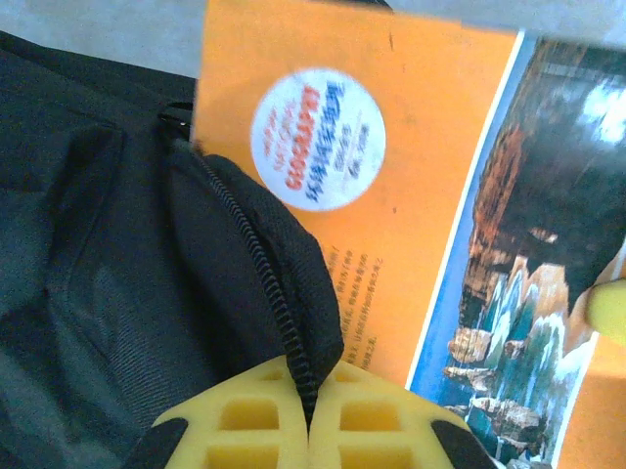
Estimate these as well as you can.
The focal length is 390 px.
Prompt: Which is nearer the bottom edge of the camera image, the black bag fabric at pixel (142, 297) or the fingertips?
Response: the fingertips

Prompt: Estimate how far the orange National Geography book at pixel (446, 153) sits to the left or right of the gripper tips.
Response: right 4.0 cm

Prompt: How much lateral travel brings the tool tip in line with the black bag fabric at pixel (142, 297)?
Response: left 5.5 cm

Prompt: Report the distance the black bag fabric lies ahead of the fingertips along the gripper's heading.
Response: 3.5 cm

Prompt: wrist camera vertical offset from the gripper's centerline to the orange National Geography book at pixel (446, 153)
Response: up 4.5 cm

